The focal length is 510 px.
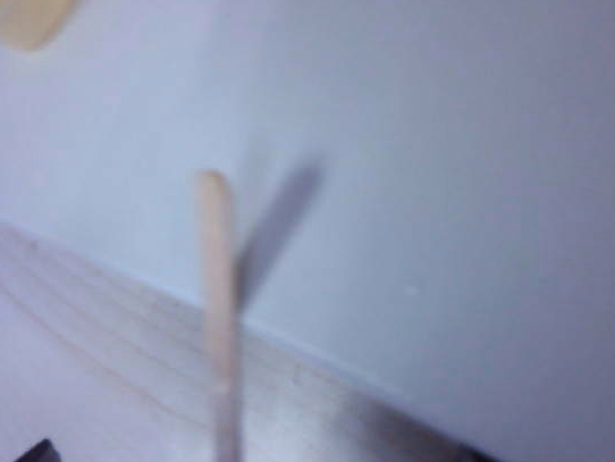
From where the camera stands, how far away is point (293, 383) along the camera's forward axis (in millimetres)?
136

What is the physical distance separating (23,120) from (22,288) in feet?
0.399

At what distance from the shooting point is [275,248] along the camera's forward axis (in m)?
0.075

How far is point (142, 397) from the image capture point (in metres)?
0.170

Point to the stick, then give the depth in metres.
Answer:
(216, 309), 0.078 metres

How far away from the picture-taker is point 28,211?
0.124 m

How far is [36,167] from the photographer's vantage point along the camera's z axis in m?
0.126

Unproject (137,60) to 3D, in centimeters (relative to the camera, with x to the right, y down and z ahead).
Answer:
(-3.6, -3.6, 11.0)

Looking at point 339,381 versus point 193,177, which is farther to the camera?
point 339,381

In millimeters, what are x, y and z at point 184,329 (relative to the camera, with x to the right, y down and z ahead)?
(-40, 32, 166)

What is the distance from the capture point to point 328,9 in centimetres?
8.1

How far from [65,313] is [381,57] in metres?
0.181

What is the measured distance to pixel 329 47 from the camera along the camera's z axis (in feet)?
0.259

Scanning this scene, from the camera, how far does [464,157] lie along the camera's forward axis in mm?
62

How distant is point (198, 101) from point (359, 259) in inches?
1.87

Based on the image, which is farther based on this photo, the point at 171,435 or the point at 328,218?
the point at 171,435

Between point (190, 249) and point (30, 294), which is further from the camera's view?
point (30, 294)
